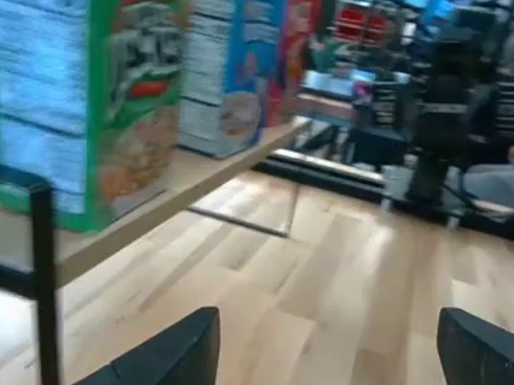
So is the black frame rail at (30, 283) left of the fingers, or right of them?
Left
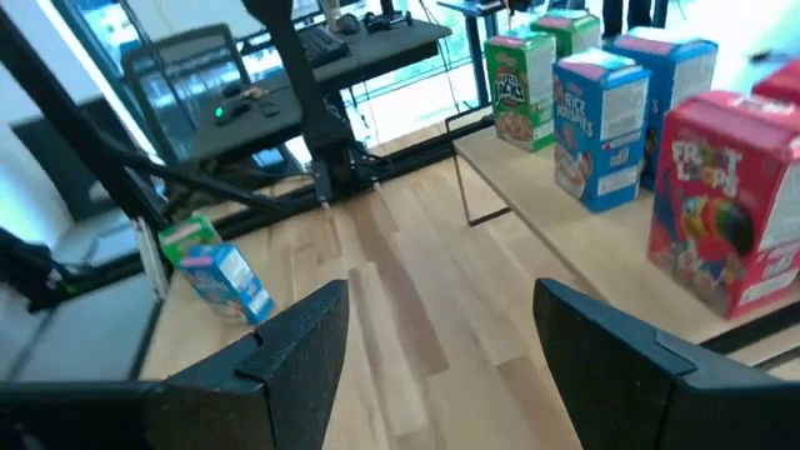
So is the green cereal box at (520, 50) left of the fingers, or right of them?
Right
